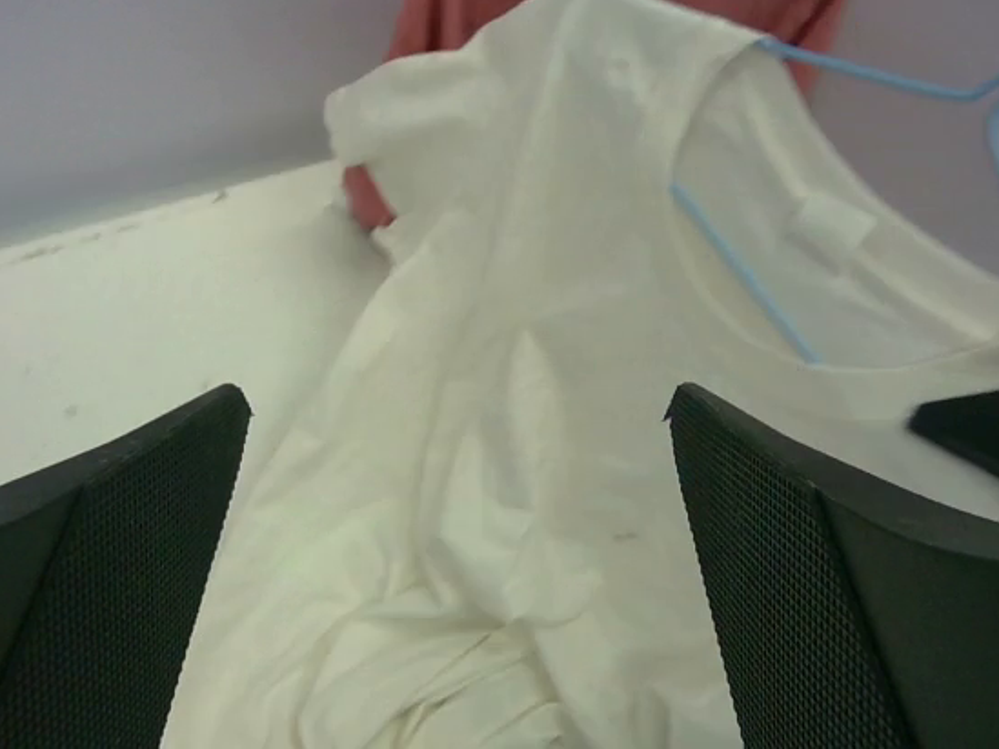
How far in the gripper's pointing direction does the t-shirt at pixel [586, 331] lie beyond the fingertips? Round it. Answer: 8 inches
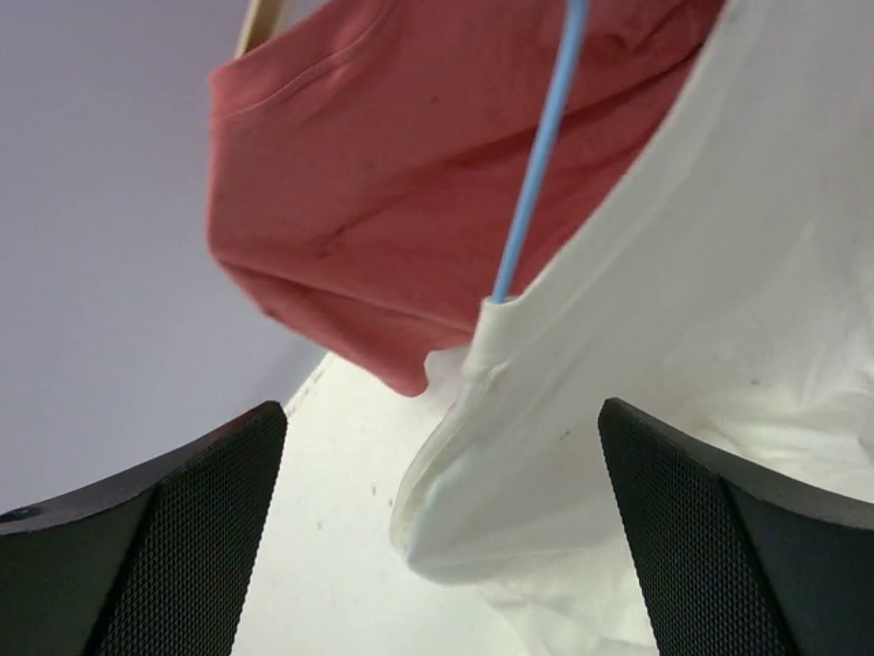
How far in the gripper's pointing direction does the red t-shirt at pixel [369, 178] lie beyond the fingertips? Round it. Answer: 10 inches
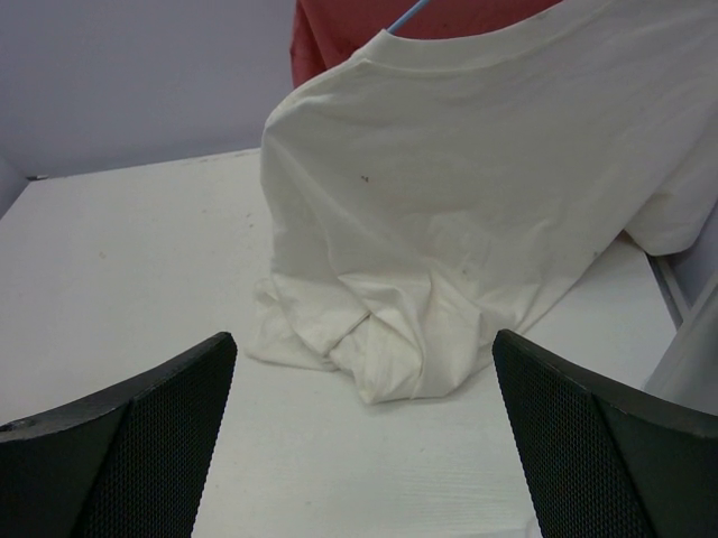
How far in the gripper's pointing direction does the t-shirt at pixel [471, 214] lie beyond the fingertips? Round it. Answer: 10 inches
